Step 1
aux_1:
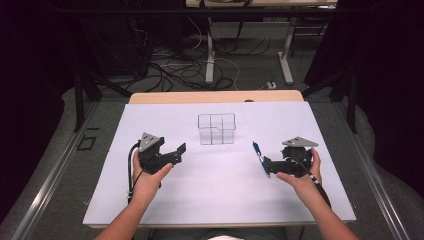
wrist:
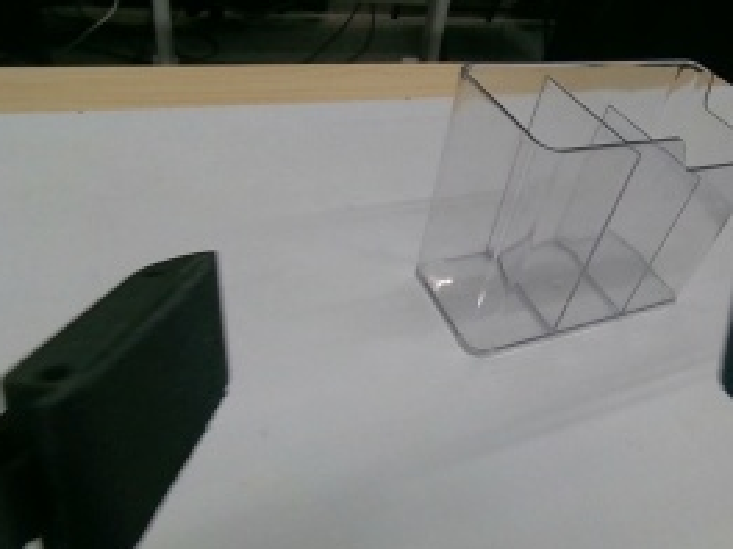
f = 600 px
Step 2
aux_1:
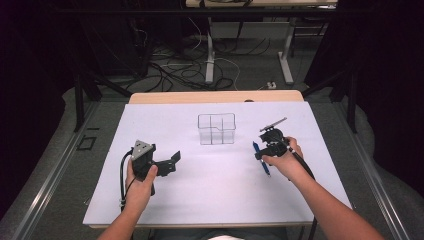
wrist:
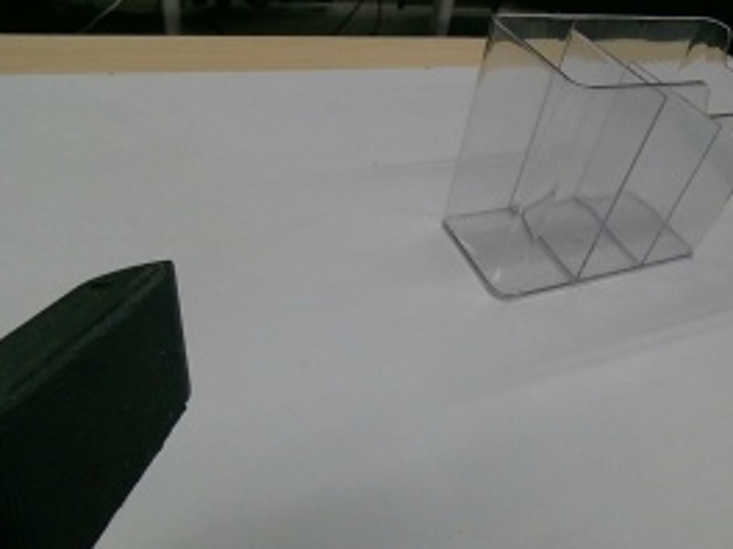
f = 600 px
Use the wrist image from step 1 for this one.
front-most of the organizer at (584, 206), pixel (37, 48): The organizer at (584, 206).
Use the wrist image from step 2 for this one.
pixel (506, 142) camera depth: 23.3 cm.
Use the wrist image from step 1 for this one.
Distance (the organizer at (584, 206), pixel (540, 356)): 7.7 cm.
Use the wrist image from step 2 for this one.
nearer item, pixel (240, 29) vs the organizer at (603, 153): The organizer at (603, 153).
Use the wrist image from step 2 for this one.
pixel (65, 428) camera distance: 6.8 cm.
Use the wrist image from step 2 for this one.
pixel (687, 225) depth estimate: 27.6 cm.
